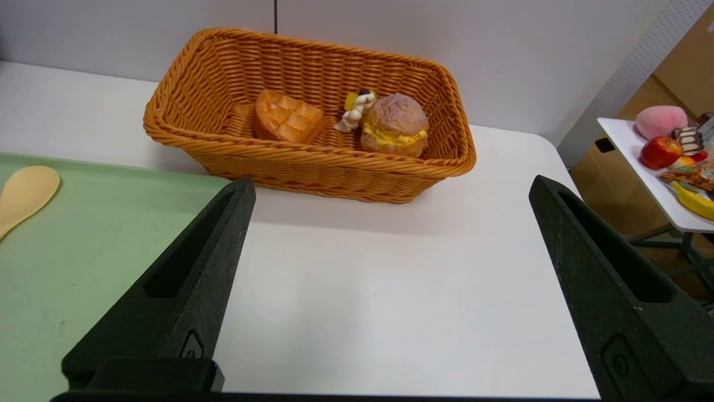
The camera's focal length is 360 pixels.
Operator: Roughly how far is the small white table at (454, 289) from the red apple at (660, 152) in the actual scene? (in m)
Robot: approx. 0.934 metres
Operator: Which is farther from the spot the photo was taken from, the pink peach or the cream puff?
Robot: the pink peach
